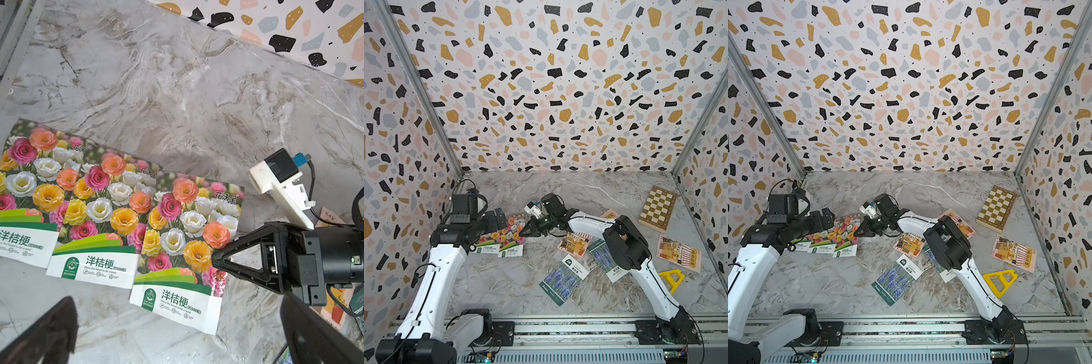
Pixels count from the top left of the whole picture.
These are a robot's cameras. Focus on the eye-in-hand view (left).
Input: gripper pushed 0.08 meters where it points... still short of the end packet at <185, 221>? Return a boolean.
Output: True
